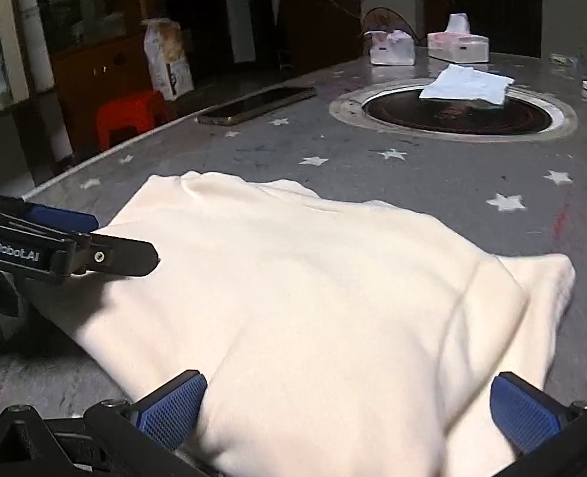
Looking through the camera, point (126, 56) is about 2097 mm away.
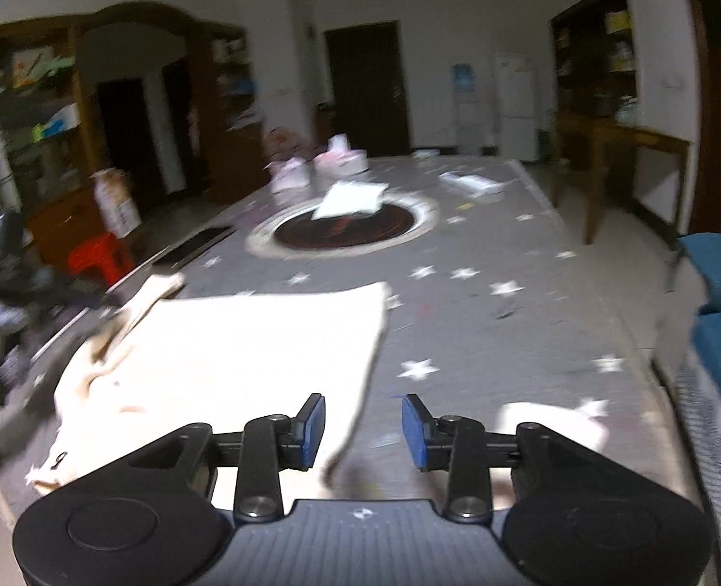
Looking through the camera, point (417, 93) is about 4175 mm away.
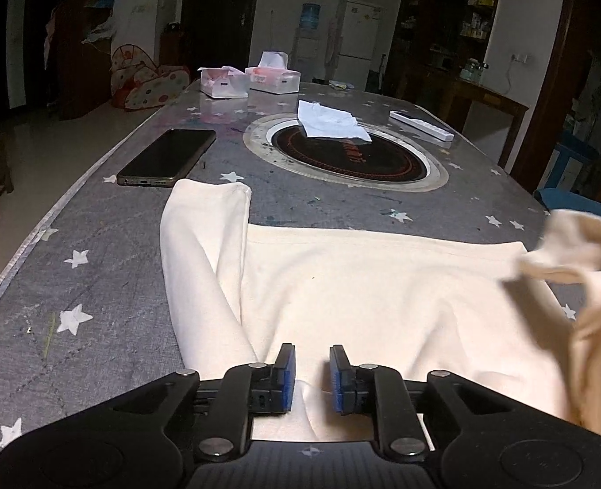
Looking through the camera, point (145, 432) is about 57 mm away.
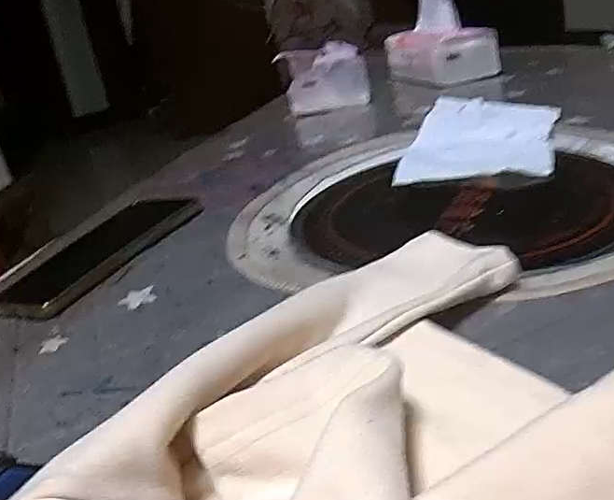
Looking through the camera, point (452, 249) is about 347 mm away.
